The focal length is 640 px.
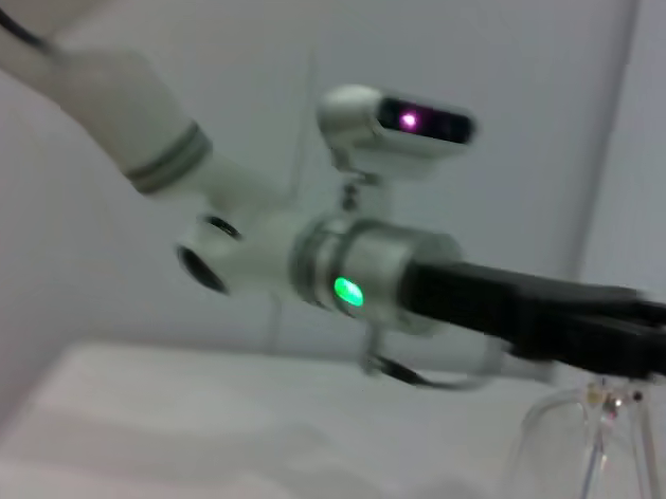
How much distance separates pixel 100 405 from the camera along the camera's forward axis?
58.1 cm

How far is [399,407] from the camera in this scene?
0.672 metres

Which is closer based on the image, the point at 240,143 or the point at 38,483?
the point at 38,483

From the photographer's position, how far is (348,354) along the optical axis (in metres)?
0.804

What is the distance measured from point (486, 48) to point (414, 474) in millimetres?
475

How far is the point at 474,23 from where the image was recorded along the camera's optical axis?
72.9cm

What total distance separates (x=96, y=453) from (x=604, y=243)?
1.879 feet

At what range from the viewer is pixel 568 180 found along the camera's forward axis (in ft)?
2.573

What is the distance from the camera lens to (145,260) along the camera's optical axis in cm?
74.6

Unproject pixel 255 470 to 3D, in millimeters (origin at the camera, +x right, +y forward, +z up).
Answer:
(-62, 516, -178)

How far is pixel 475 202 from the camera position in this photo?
782mm

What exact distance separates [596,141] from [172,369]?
55.5 cm

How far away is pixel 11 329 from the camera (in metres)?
0.748

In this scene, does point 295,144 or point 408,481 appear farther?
point 295,144

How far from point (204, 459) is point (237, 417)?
3.27 inches

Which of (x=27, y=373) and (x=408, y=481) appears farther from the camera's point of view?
(x=27, y=373)

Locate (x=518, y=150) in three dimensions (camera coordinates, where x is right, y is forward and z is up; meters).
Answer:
(0.222, 0.771, 0.119)

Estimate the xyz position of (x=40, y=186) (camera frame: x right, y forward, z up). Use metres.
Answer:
(-0.320, 0.712, 0.069)

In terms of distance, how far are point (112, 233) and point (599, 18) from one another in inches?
23.93

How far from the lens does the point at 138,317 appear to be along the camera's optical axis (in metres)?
0.761

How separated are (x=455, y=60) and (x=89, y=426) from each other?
1.764 feet
